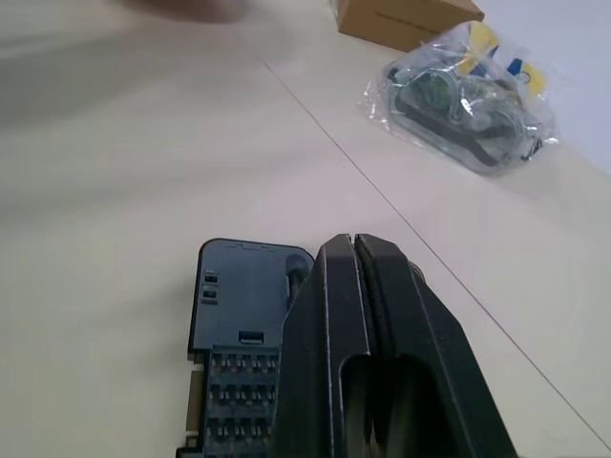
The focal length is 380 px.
Measure how much further back pixel x=196, y=370 is relative to pixel x=353, y=286. Give it in m.
about 0.143 m
Measure how much further back pixel x=569, y=427 is relative to pixel x=262, y=371. Give it in m.
about 0.065 m
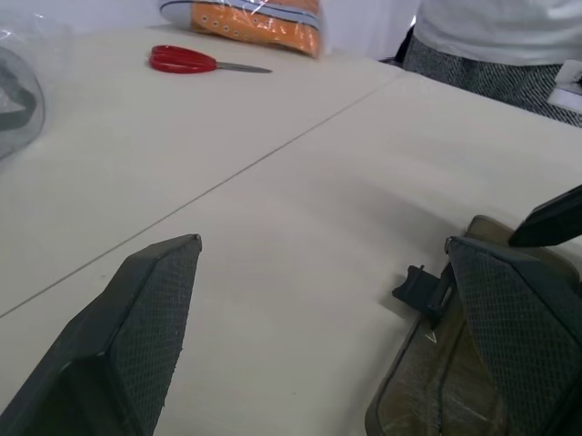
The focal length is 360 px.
Measure how much further back pixel x=397, y=218 is relative to pixel x=491, y=302. Give it in m.
about 0.206 m
Measure how much further back pixel x=52, y=150 is relative to pixel x=100, y=244. Give it in m.
about 0.073 m
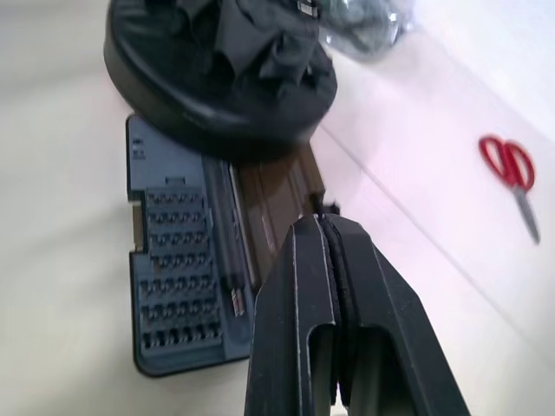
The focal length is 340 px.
Measure how much further back pixel x=532, y=344 is relative to pixel x=154, y=139. Give it in m.
about 0.067 m
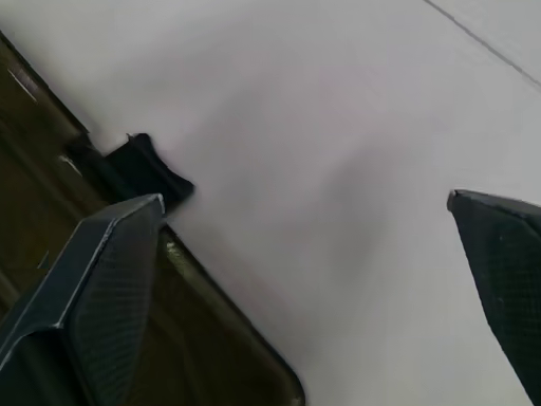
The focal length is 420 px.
Measure how much further back pixel x=234, y=159 is relative to pixel x=15, y=256. Give it in m.
about 0.030 m
